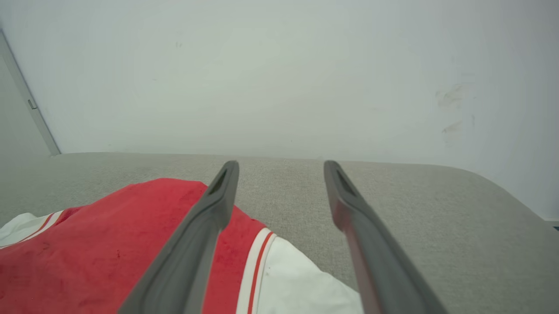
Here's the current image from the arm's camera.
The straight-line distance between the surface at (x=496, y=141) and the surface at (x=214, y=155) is 762mm.
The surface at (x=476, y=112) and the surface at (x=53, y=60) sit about 1303mm from each other.
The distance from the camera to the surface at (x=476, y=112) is 543mm.
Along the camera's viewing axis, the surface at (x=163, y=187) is 247mm out.
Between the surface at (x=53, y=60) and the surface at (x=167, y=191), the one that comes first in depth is the surface at (x=167, y=191).
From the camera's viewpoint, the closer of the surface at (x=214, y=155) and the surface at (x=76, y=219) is the surface at (x=76, y=219).
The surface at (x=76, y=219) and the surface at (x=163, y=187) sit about 105mm from each other.
